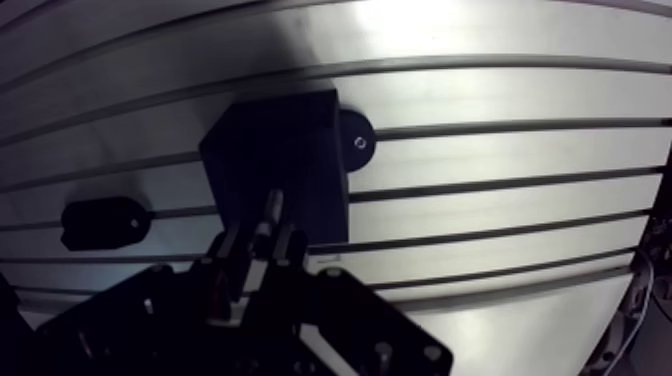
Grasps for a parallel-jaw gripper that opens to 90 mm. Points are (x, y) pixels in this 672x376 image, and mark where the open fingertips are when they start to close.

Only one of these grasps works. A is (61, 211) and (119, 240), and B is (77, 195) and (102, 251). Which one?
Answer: B

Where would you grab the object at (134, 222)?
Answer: [[73, 194], [104, 253]]

